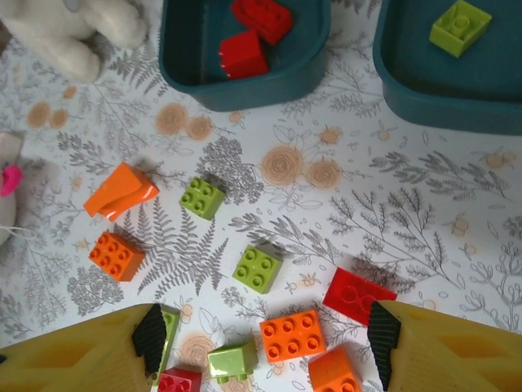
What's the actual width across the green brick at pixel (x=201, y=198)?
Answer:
36 mm
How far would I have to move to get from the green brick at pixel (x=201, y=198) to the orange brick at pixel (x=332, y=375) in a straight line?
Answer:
185 mm
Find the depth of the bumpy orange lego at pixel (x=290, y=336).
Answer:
253 mm
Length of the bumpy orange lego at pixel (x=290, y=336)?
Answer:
48 mm
